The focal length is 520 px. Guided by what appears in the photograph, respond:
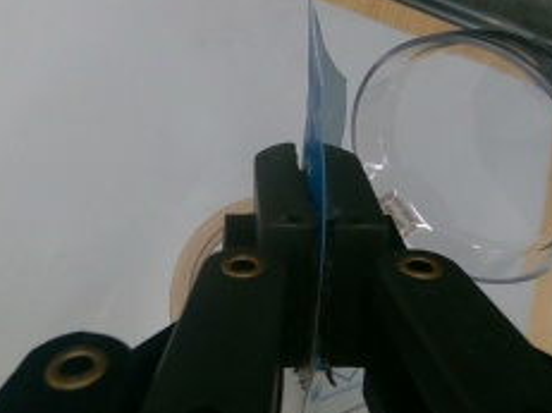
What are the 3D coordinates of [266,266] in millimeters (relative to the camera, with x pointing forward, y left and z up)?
(80, 2, -9)

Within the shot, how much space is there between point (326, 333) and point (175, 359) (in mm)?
36

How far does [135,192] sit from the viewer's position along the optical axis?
0.958 ft

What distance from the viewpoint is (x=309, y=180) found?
0.102 meters

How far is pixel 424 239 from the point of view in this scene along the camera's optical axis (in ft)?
0.612

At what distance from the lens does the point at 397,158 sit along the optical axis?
7.38 inches

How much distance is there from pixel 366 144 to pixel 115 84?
19.0 cm

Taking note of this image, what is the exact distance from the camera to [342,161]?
11.5 cm

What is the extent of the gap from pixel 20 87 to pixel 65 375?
11.34 inches

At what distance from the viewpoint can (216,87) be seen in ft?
1.067

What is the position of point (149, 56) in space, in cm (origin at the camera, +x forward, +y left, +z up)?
(32.5, 8.0, 9.5)

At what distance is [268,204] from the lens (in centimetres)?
9.4

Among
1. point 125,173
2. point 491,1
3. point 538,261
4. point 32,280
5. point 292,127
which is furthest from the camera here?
point 491,1

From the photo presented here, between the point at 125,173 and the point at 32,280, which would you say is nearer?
the point at 32,280

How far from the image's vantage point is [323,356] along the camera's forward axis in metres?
0.090

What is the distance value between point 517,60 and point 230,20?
0.817 ft

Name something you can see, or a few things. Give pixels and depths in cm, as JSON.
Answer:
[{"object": "dish", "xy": [481, 153], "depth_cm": 34.2}]

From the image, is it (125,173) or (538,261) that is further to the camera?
(125,173)
